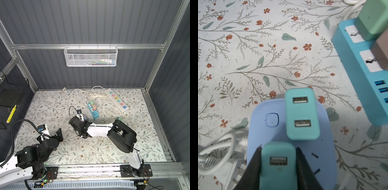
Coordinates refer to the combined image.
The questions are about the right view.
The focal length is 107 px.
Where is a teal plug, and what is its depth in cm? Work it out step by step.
Position in the image: (278, 165)
Edges: (261, 165), (295, 165)
Size in the image = 295 - 261 = 34 px
Real size: about 2.5 cm
Depth = focal length * real size / size in the image = 107 * 2.5 / 34 = 7.9 cm
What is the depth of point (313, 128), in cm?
8.1
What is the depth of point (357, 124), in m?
0.147
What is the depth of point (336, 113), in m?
0.156
